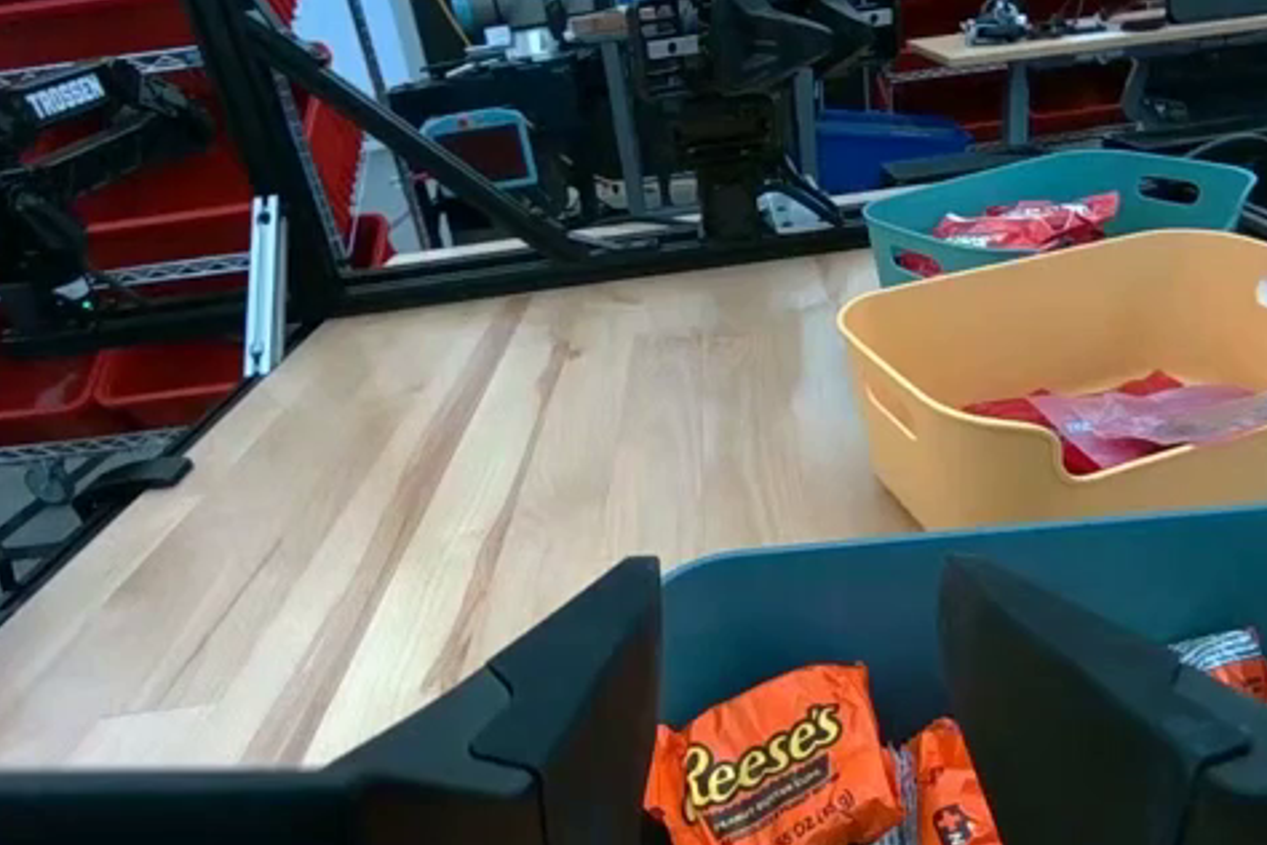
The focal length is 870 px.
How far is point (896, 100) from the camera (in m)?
3.33
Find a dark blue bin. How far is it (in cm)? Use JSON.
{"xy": [864, 140], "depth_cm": 289.4}
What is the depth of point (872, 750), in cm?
20.6
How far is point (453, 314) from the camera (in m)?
0.71
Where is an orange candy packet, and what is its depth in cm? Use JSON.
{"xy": [768, 779], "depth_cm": 21.0}
